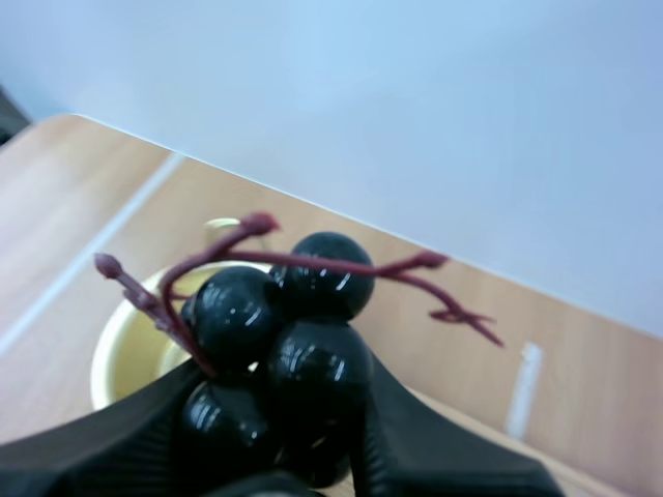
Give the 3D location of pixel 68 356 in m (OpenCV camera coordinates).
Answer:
(-0.245, 0.096, 0.367)

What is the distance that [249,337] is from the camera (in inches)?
3.60

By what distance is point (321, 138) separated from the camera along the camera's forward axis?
35.9 cm

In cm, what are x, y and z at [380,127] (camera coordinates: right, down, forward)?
(3.7, -9.9, 31.7)

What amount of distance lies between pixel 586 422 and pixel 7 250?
23.18 inches

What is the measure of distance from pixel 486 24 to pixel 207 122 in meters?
0.30

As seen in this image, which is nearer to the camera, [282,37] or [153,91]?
[282,37]

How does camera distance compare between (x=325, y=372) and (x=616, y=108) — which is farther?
(x=616, y=108)

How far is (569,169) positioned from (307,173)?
0.778 feet

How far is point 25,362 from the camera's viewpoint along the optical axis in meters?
0.37

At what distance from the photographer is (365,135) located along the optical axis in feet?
1.09

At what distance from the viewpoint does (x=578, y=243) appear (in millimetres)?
317

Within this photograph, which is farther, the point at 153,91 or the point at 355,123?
the point at 153,91

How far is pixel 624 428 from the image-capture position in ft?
1.05

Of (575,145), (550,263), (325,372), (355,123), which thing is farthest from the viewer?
(550,263)

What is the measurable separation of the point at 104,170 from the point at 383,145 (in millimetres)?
362

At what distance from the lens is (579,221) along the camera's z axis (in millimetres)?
299

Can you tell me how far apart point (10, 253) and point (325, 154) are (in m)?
0.36

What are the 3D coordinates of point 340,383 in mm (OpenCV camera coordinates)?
(1, 27, 82)

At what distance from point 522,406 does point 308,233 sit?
0.845 ft

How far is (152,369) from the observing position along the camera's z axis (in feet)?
1.05

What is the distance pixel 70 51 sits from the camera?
43.2 cm

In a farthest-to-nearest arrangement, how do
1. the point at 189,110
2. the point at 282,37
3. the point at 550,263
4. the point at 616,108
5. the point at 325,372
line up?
the point at 189,110, the point at 550,263, the point at 282,37, the point at 616,108, the point at 325,372
